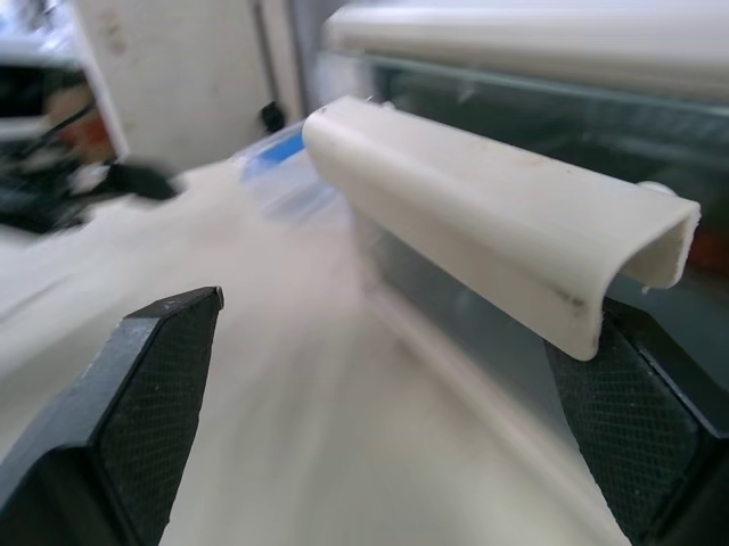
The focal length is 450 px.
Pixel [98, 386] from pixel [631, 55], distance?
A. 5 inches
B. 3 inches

A

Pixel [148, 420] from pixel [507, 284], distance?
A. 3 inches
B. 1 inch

A

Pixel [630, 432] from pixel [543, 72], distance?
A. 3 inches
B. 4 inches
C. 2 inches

B

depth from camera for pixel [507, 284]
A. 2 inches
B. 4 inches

B

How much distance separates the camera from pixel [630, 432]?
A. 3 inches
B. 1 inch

A

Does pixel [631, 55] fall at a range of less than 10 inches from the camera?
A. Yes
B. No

A

